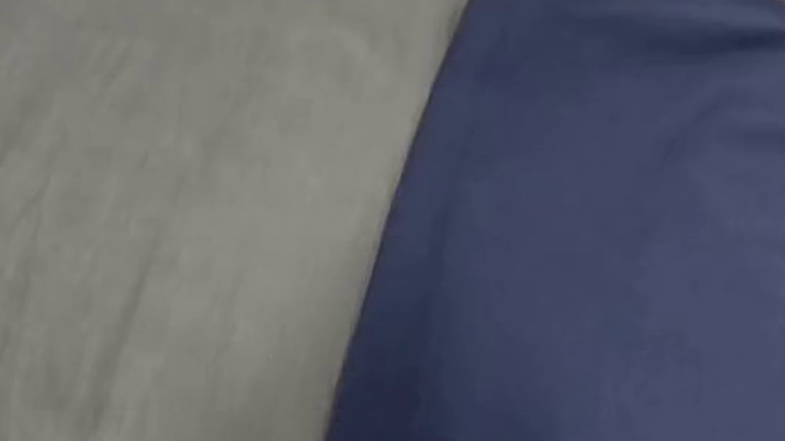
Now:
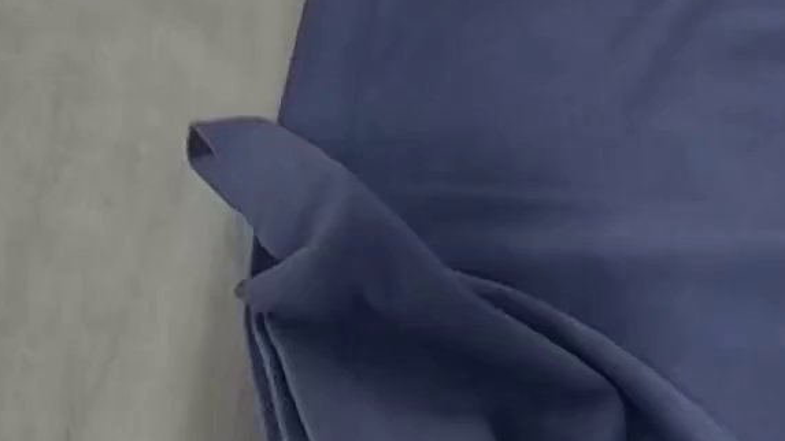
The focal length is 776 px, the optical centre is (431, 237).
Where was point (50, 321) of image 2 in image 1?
[233, 197]
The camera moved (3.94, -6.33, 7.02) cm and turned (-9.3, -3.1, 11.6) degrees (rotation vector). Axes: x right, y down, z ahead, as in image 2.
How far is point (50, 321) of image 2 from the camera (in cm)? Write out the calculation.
Match in image 1: (233, 197)
Lens distortion: too large to triangulate
Estimated depth ≈ 18.2 cm
